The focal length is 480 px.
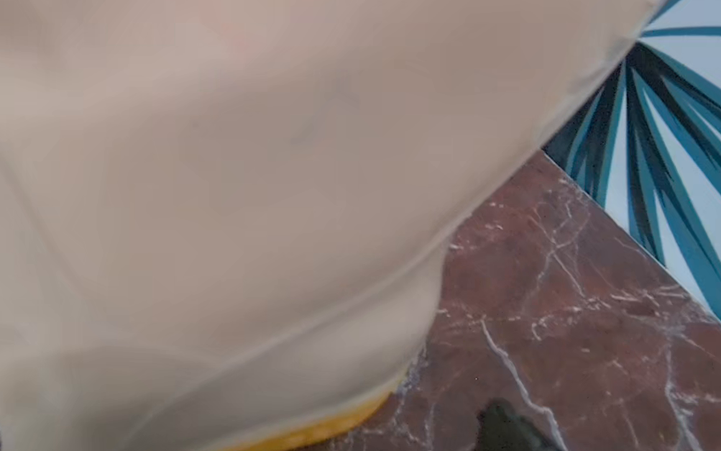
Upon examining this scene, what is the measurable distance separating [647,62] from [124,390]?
31.5 centimetres

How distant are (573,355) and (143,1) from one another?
0.728 feet

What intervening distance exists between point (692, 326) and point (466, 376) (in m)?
0.106

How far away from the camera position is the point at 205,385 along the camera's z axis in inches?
4.93

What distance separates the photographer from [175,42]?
65 mm

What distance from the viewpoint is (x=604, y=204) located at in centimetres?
36.5

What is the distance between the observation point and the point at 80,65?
0.208 ft

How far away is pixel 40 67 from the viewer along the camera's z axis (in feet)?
0.202

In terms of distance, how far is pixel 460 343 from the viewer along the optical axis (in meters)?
0.227

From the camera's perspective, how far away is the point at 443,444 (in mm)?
201

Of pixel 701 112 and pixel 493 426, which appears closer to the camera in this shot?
pixel 493 426

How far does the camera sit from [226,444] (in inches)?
6.05

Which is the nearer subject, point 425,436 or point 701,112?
point 425,436

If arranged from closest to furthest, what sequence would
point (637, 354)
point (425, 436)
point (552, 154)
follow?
point (425, 436)
point (637, 354)
point (552, 154)

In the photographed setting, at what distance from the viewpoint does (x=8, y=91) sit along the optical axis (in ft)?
0.202

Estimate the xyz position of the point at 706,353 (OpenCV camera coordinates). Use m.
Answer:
(0.135, 0.045, 0.252)

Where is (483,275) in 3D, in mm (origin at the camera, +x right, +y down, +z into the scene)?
(52, 19, 250)

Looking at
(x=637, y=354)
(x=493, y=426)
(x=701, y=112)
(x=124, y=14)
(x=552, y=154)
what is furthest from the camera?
(x=552, y=154)

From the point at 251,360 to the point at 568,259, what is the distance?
186mm

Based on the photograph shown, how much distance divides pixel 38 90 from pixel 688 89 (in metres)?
0.323

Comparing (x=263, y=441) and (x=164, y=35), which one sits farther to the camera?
(x=263, y=441)

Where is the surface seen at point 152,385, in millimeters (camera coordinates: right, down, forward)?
(-52, 37, 118)

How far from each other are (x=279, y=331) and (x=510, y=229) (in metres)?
0.172
